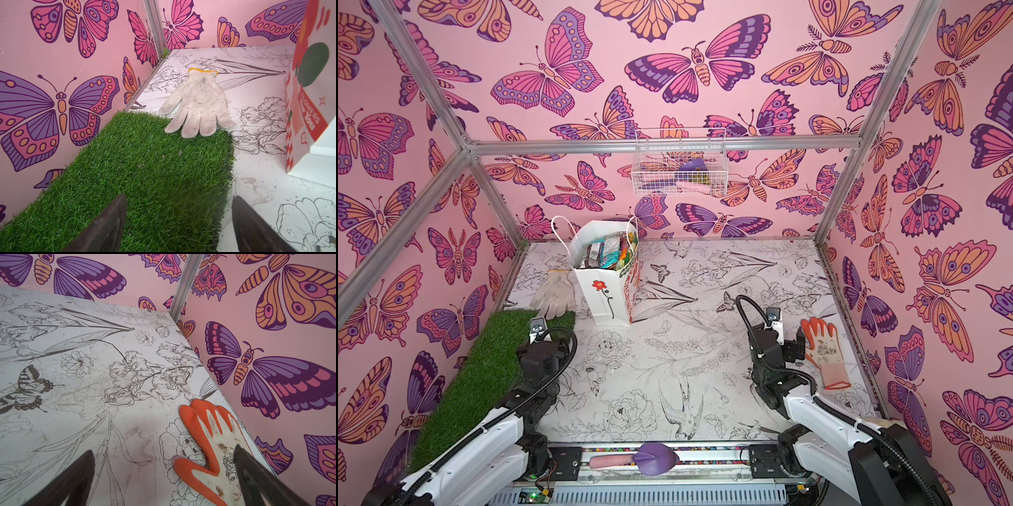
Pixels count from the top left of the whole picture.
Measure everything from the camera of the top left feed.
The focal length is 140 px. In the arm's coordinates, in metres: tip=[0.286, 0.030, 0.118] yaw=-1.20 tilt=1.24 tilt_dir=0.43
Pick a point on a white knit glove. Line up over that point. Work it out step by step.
White knit glove: pixel (199, 106)
Going straight down, the gripper lands at: (191, 232)
Offset right in the image ≈ 0.031 m
Offset up in the image ≈ 0.201 m
Image right, in the arm's axes = (cos(yaw), sin(yaw)) = (cos(-1.20), sin(-1.20)) = (0.362, -0.932)
Image up, in the arm's axes = (-sin(yaw), cos(yaw)) = (0.932, 0.362)
Move = offset right · image right + offset up · image up = 0.031 · (0.362, -0.932) + 0.201 · (0.932, 0.362) = (0.199, 0.044) m
Goal = tip + move = (0.286, 0.030) + (0.199, 0.044) = (0.485, 0.074) m
Length of the move = √(0.199² + 0.044²) = 0.204 m
Lined up before the move (within 0.02 m)? 0.204 ≥ 0.02, so no
